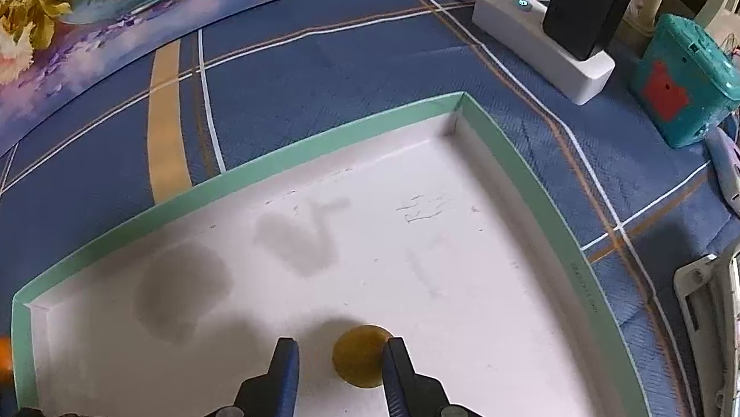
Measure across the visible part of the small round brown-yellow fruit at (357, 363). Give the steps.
Real size: about 2.4 cm
Edges: (352, 385), (366, 325)
Size in the image = sqrt((366 - 352)^2 + (385 - 325)^2) = 62 px
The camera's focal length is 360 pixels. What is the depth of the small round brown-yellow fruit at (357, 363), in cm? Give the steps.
Depth = focal length * real size / size in the image = 360 * 2.4 / 62 = 13.9 cm
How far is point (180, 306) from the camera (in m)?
0.168
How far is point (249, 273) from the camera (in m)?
0.170
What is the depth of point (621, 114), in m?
0.185
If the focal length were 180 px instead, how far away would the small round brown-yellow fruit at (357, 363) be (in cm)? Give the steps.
Depth = focal length * real size / size in the image = 180 * 2.4 / 62 = 7.0 cm
